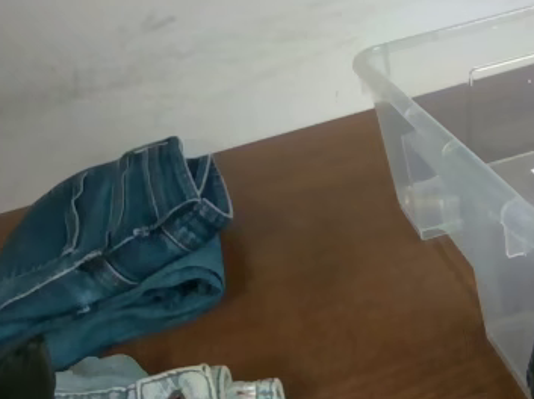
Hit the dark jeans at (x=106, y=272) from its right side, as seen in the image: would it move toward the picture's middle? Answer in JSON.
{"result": "no"}
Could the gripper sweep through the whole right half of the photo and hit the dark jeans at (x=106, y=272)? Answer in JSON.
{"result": "no"}
